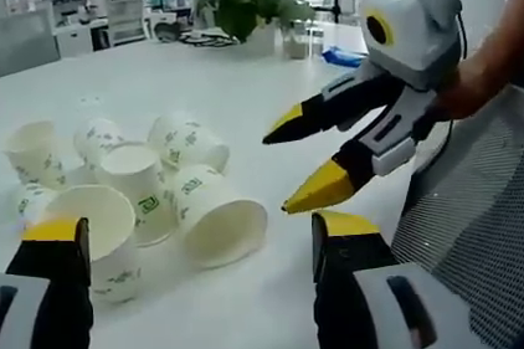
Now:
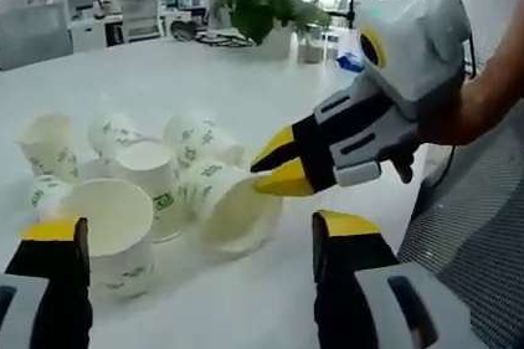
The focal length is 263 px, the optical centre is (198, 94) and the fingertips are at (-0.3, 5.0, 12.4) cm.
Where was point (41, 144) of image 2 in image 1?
[27, 152]
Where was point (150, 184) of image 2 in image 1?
[134, 188]
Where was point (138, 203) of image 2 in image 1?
[119, 208]
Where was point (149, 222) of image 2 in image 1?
[130, 228]
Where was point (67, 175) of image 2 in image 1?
[53, 182]
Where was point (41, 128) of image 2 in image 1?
[27, 136]
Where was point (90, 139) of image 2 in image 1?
[75, 145]
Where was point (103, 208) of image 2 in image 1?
[86, 213]
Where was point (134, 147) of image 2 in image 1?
[117, 151]
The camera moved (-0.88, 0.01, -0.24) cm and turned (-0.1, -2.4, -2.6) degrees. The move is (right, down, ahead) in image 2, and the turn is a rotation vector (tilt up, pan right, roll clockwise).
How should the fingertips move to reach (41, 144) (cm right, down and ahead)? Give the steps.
In image 1: (27, 152)
Lens distortion: too large to triangulate
Depth by eye ≈ 24.0 cm
Right of the camera ≈ -16.7 cm
Down from the camera ≈ 5.3 cm
Offset = (right, down, depth) − fingertips = (-16.7, 5.3, 24.0) − (-0.3, 5.0, 12.4) = (-16.4, 0.3, 11.6) cm
Is that point where the fingertips would close? no
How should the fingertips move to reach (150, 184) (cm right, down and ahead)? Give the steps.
In image 1: (134, 188)
Lens distortion: too large to triangulate
Depth by eye ≈ 20.1 cm
Right of the camera ≈ -3.9 cm
Down from the camera ≈ 7.2 cm
Offset = (right, down, depth) − fingertips = (-3.9, 7.2, 20.1) − (-0.3, 5.0, 12.4) = (-3.6, 2.2, 7.7) cm
Is that point where the fingertips would close? no
